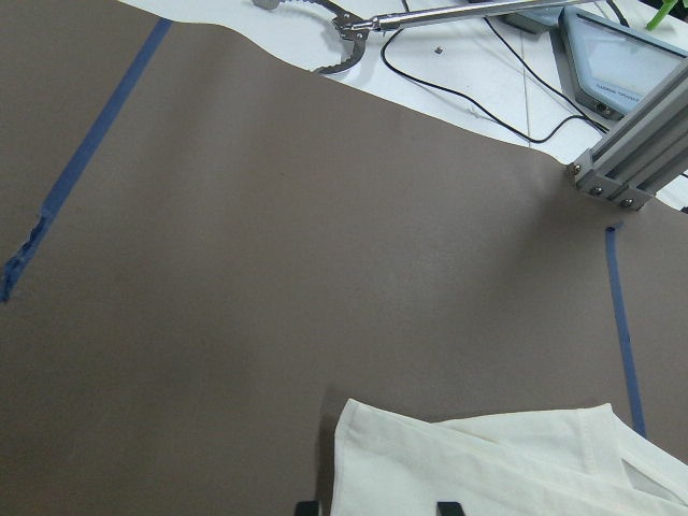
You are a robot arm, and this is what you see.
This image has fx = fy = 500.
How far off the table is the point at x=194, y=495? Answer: ~0.000 m
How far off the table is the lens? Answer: ~0.269 m
